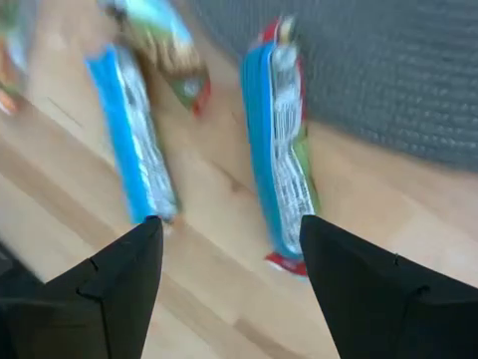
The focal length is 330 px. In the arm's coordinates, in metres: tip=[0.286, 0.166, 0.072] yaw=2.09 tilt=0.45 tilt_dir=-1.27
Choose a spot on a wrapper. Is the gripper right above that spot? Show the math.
Wrapper: at (271, 68)
Spot straight below the gripper: (282, 187)
Error right in the picture ≈ -0.007 m
Error up in the picture ≈ 0.056 m
Picture right, in the arm's axes = (cos(yaw), sin(yaw)) = (cos(2.09), sin(2.09)) = (-0.496, 0.868)
Picture up, in the arm's axes = (-sin(yaw), cos(yaw)) = (-0.868, -0.496)
Move = error right × picture right + error up × picture up = -0.007 × (-0.496, 0.868) + 0.056 × (-0.868, -0.496) = (-0.045, -0.034) m
New position = tip + move = (0.286, 0.166) + (-0.045, -0.034) = (0.241, 0.132) m
Distance to move = √((-0.045)² + (-0.034)²) = 0.056 m
Lined up (within 0.02 m)? 0.056 ≥ 0.02, so no
